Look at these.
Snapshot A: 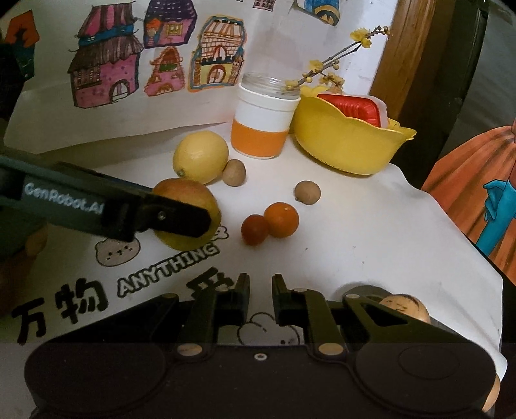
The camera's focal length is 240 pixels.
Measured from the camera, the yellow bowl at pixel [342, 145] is 30.2 cm away.
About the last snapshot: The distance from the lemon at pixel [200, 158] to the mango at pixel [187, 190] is 7.5 cm.
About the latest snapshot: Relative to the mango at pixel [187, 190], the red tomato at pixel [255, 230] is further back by 3.6 cm.
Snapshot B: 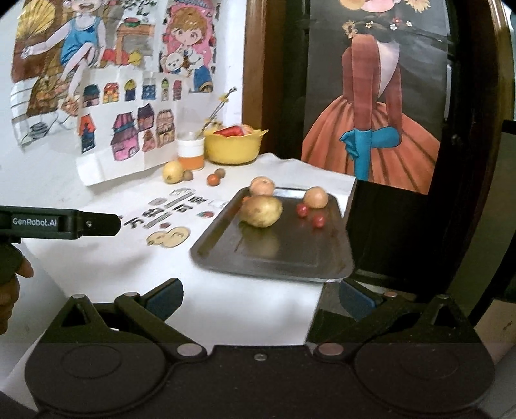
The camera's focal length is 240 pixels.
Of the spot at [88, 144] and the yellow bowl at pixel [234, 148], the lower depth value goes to the spot at [88, 144].
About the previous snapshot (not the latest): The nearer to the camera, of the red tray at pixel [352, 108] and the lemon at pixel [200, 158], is the lemon.
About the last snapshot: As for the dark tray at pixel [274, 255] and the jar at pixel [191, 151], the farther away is the jar.
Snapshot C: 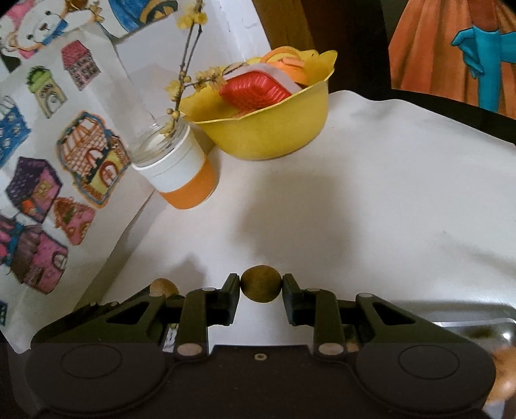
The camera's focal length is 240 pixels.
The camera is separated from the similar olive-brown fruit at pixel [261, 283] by 13.8 cm.
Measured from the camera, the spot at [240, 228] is 27.0 cm away.
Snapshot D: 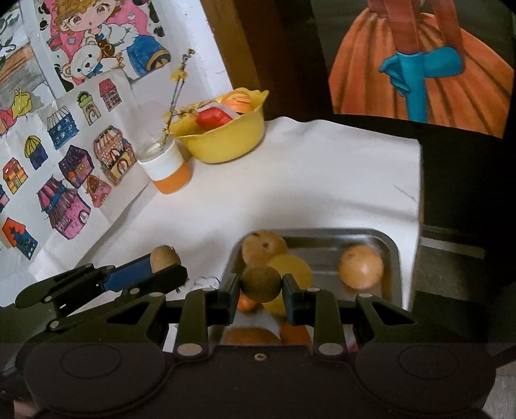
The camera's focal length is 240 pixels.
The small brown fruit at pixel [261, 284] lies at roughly 13.7 cm from the camera.
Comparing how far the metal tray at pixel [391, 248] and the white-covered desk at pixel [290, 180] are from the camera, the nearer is the metal tray.
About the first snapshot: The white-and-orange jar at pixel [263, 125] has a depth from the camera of 28.9 cm.
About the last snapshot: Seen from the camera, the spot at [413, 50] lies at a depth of 41.5 cm.
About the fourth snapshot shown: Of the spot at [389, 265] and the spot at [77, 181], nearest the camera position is the spot at [389, 265].
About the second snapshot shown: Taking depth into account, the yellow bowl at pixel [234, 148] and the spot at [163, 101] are 24.7 cm apart.
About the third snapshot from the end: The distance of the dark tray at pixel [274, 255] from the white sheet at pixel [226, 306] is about 10.9 cm.
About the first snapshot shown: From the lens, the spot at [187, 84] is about 24.1 cm away.
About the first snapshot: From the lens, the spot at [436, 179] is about 54.4 cm away.
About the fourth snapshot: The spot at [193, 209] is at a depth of 41.9 cm.
